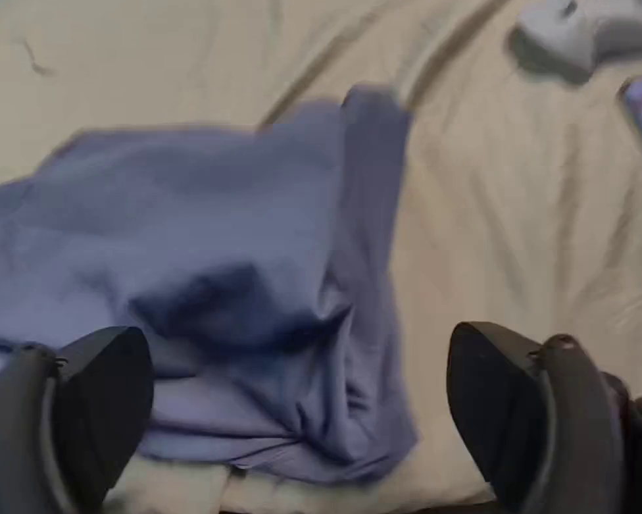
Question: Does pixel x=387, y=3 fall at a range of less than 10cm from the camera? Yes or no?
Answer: no

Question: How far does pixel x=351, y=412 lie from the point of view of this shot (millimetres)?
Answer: 129mm

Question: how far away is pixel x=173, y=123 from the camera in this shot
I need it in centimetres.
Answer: 21cm

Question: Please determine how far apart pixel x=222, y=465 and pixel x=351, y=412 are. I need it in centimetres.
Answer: 6cm

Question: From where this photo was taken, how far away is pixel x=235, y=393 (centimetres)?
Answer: 14cm

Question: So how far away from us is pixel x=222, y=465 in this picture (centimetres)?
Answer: 14cm

